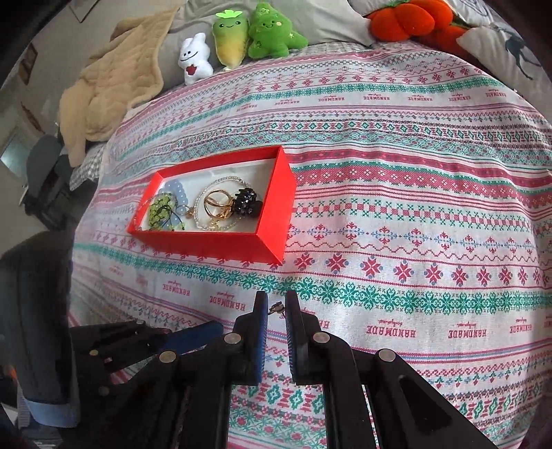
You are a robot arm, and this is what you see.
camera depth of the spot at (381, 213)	172 mm
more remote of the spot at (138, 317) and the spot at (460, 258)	the spot at (138, 317)
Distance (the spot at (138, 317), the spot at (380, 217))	289 mm
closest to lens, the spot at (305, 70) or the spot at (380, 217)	the spot at (380, 217)
